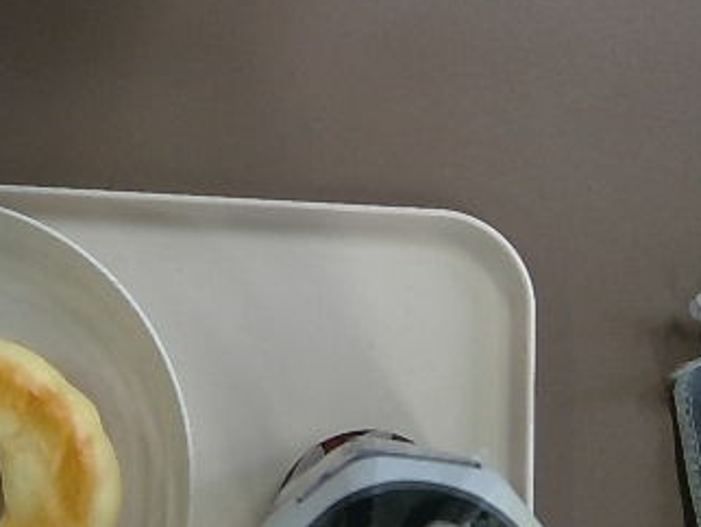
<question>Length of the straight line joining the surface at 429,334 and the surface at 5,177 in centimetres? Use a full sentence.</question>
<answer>In the real scene, the surface at 429,334 and the surface at 5,177 are separated by 16.8 cm, point to point.</answer>
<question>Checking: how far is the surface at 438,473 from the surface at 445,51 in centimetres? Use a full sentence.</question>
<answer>The actual distance between the surface at 438,473 and the surface at 445,51 is close to 22.8 cm.</answer>
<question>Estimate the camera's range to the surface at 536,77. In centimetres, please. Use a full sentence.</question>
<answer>Seen from the camera, the surface at 536,77 lies at a depth of 38.5 cm.</answer>
